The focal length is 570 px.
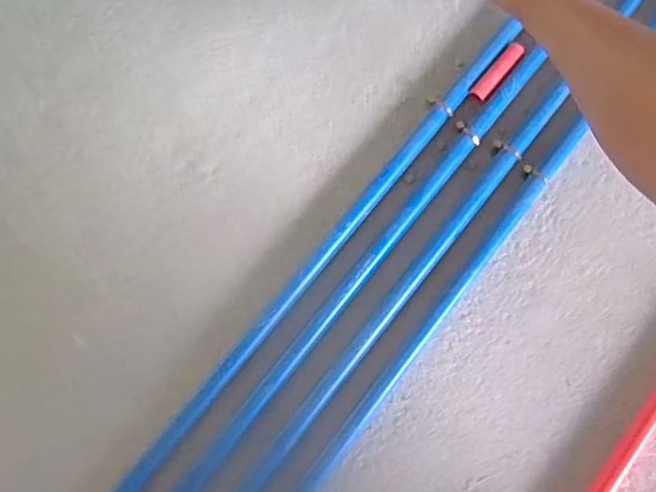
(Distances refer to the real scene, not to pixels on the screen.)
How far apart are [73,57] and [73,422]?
1.335 feet

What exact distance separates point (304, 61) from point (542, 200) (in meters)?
0.310

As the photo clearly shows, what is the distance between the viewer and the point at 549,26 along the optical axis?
0.409 meters

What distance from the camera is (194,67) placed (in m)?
0.672

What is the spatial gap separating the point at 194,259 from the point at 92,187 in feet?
0.481

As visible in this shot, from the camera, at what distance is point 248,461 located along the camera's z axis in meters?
0.546

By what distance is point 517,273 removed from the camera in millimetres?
559

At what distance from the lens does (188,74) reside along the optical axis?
67.1cm

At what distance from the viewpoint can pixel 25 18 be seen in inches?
28.52

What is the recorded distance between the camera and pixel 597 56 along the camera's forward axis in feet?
1.199

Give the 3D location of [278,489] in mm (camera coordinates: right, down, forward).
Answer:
(-42, 222, 538)

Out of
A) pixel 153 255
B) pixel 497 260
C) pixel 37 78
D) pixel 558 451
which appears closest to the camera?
pixel 558 451

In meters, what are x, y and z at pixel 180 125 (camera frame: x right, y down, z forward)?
(-0.160, -0.135, 0.660)

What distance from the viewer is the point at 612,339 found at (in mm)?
528

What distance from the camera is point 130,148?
66.3 cm

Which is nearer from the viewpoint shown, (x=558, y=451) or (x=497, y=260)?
(x=558, y=451)

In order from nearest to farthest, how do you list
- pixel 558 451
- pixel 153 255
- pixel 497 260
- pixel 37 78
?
pixel 558 451 < pixel 497 260 < pixel 153 255 < pixel 37 78

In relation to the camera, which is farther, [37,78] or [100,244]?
[37,78]

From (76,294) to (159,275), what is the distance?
0.280 ft

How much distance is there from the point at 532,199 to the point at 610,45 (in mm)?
229

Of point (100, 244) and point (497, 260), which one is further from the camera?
point (100, 244)

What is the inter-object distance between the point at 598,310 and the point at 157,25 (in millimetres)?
586

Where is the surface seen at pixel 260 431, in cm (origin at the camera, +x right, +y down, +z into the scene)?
(-5.9, 17.4, 55.4)
